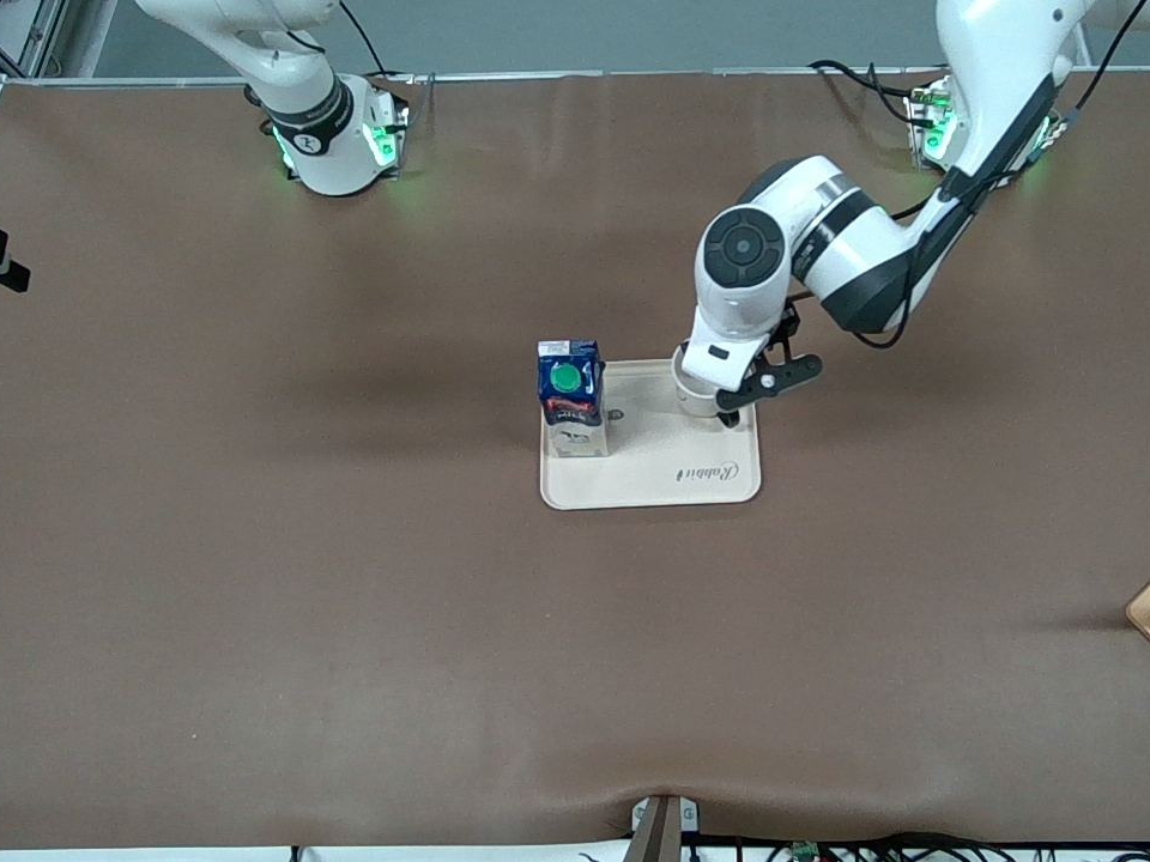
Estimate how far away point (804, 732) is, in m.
0.988
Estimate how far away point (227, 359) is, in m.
1.186
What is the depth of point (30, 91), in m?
1.371
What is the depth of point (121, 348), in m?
1.193
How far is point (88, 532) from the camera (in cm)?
109.6
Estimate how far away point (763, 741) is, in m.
0.984
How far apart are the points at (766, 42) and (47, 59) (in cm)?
220.6
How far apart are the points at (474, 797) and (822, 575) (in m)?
0.519
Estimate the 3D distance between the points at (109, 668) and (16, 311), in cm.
59.8
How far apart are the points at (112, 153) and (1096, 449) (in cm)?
162.5
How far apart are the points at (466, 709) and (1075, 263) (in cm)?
109.6
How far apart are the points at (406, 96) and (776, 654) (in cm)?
108.6
